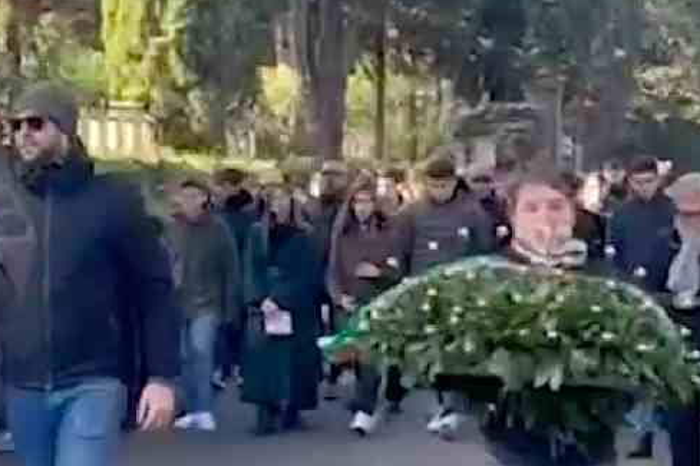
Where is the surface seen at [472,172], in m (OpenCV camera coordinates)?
(0.98, -0.48, 22.57)

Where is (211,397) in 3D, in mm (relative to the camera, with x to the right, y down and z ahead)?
(-998, 1188, 20463)

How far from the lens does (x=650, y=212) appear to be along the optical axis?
15.9 m

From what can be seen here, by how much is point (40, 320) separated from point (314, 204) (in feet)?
48.2

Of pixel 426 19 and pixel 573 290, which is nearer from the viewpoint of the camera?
pixel 573 290

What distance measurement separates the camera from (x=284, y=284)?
1981cm

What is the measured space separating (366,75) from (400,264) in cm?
3795

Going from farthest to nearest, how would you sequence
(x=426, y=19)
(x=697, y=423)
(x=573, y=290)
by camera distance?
(x=426, y=19) → (x=697, y=423) → (x=573, y=290)

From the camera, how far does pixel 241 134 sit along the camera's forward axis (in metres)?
45.2

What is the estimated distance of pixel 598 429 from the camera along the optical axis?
24.2 ft

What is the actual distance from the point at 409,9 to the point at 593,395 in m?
43.8

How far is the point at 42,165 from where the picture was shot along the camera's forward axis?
8666 millimetres

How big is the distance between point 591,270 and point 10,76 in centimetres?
2669

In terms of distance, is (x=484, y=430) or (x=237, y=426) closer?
(x=484, y=430)

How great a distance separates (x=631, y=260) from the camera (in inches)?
611

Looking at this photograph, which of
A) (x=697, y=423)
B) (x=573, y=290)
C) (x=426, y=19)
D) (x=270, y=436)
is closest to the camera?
(x=573, y=290)

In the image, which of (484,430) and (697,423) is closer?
(484,430)

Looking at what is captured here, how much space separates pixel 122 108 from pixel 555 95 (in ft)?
46.6

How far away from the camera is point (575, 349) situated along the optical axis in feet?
23.6

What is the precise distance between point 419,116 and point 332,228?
38.0 meters

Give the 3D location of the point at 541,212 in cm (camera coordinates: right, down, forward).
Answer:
(51, -5, 756)

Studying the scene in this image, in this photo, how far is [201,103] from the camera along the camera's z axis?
1663 inches

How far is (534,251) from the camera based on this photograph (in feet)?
24.9
